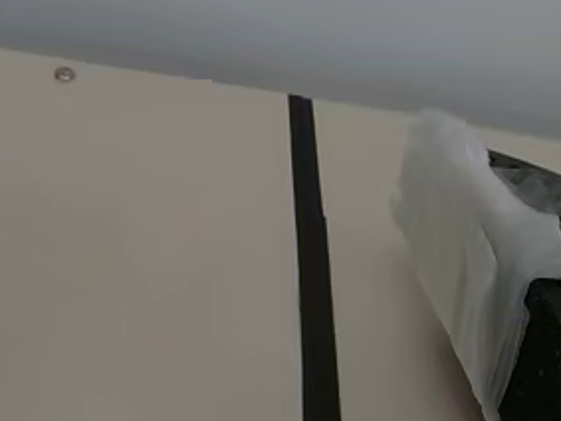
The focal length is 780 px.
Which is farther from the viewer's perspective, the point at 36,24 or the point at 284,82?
the point at 284,82

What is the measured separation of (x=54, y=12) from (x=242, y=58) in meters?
0.14

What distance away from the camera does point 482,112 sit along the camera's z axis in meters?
0.64

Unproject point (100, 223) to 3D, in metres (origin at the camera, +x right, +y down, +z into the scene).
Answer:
(-0.105, 0.007, 0.447)

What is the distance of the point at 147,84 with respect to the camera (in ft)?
1.76

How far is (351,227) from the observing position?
49.5 cm

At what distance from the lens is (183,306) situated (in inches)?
16.77

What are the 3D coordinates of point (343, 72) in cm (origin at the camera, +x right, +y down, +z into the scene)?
(4.8, -10.7, 60.7)

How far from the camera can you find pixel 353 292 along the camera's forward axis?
0.46 m

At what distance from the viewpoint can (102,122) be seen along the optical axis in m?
0.50

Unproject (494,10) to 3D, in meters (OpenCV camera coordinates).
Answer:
(0.154, -0.145, 0.571)

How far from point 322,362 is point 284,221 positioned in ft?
0.32

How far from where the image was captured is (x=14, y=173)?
45.4cm

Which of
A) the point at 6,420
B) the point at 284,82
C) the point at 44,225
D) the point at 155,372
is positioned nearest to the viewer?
the point at 6,420

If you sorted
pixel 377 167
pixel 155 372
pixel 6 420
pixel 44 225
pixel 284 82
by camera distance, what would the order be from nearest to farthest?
pixel 6 420 → pixel 155 372 → pixel 44 225 → pixel 377 167 → pixel 284 82

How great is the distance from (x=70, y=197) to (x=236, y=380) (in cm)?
14.7

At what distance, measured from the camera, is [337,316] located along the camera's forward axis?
44.8 centimetres

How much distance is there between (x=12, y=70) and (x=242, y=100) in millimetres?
160

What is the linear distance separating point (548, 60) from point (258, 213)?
27.3 centimetres

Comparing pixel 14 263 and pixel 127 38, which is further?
pixel 127 38

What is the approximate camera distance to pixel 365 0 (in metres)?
0.56

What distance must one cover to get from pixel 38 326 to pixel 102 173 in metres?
0.11
